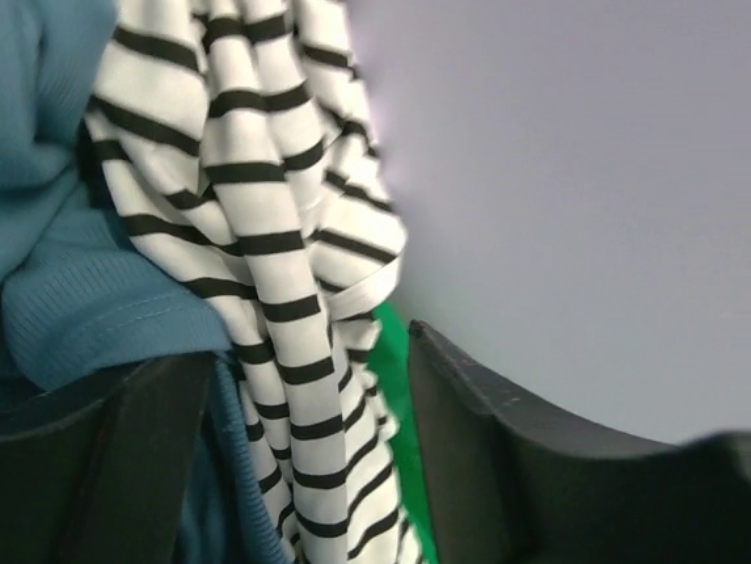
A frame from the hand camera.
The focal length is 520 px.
1. How far laterally do the gripper fingers have to travel to be aligned with the striped cloth at (228, 120)? [cm]
left by 1.9 cm
2. what is distance of the striped cloth at (228, 120) to the camera
[cm]
12.5 cm
